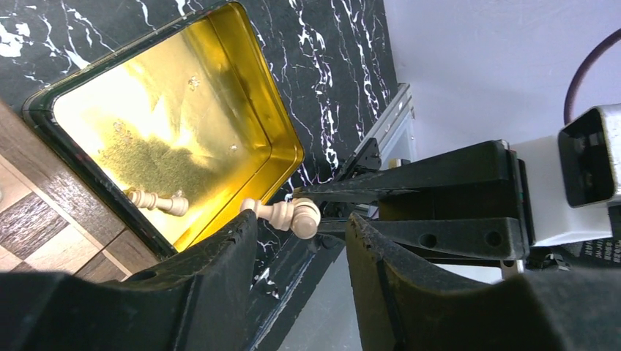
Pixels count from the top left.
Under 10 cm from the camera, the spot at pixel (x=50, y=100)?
nope
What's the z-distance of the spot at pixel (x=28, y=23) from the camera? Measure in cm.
Looks like 19.6 cm.
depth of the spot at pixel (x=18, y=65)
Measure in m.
Around 0.195 m.
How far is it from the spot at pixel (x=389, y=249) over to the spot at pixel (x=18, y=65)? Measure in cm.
Best guess: 24.5 cm.
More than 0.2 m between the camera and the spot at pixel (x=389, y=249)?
nope
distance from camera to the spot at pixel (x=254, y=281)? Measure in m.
The spot at pixel (x=254, y=281) sits about 0.392 m away.
